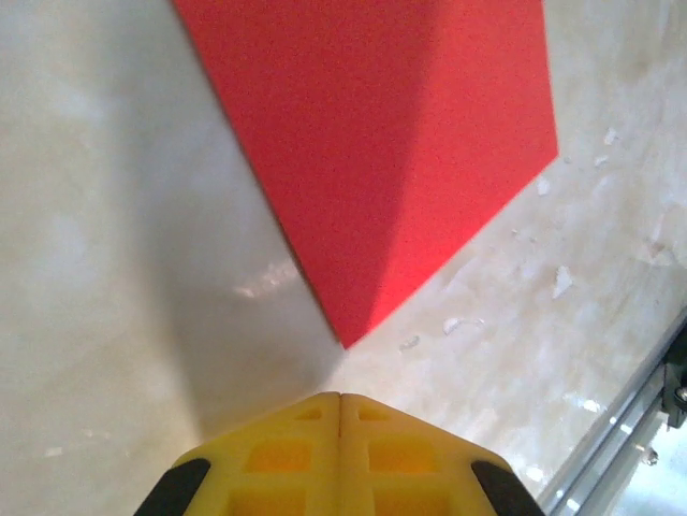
What depth would a depth sensor at the camera report for the paper at column 408, row 161 in cm? Roughly is fine.
It's about 10 cm away.
how far the paper at column 408, row 161 from the metal rail at column 623, row 452
(Unit: cm) Roughly is fine.
roughly 26 cm
Am I right that the metal rail at column 623, row 452 is closer to the camera than the spot at pixel column 198, row 471, or not?
No
Which is closer to where the photo was taken from, the spot at pixel column 386, row 65 or the spot at pixel column 68, row 333?
That's the spot at pixel column 68, row 333.
Depth comparison between the spot at pixel column 260, row 459 and the spot at pixel column 382, row 211: which is farther?
the spot at pixel column 382, row 211
Which is nearer in depth, the spot at pixel column 320, row 337 or the spot at pixel column 140, row 82?
Should be the spot at pixel column 140, row 82.
How long would a straight line from the spot at pixel column 68, row 333 to the spot at pixel column 198, row 471 be in cm? Roughly is fine.
It comes to 3 cm.
The spot at pixel column 320, row 337 is how far from the spot at pixel column 140, row 82 in cm? Roughly is fine.
6 cm
